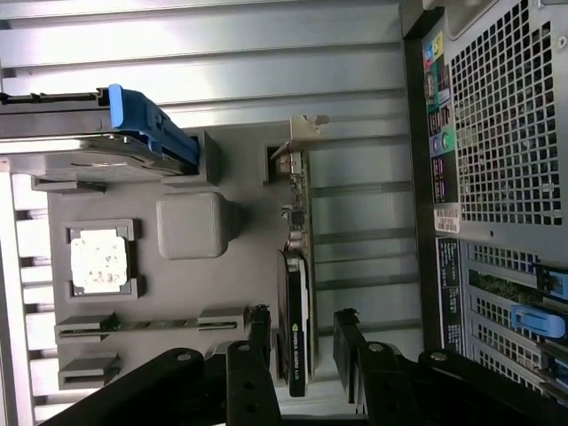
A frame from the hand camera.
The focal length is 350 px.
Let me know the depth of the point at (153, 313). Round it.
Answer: Approx. 0.29 m
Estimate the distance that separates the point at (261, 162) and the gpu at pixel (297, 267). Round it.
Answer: Approx. 0.08 m
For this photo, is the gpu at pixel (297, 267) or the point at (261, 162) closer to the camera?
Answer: The gpu at pixel (297, 267)
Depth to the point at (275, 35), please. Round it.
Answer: Approx. 0.29 m
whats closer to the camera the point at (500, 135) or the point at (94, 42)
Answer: The point at (500, 135)
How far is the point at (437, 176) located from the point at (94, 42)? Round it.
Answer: Approx. 0.30 m
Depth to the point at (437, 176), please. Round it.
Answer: Approx. 0.27 m
